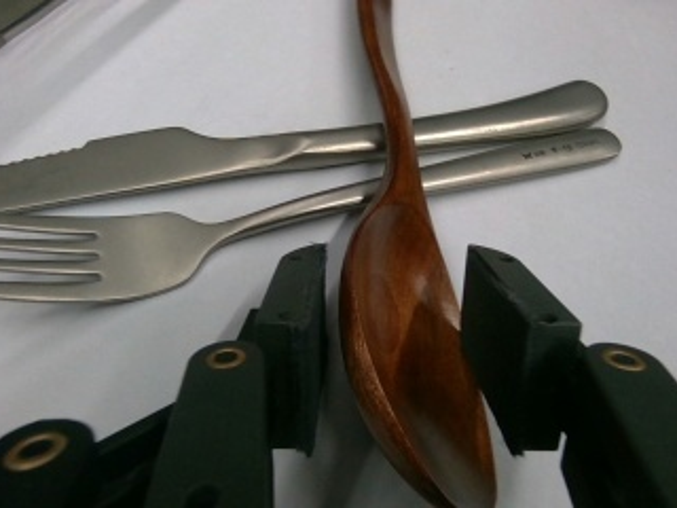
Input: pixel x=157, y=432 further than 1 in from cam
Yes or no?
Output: Yes.
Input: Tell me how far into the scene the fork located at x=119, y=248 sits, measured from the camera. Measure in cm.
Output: 11.6 cm.
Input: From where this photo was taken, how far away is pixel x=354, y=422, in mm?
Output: 102 mm.
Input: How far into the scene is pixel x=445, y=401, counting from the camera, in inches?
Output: 3.3 in.
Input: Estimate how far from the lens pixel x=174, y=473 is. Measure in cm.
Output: 4.7 cm.
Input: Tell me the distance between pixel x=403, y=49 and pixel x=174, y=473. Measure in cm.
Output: 15.7 cm.
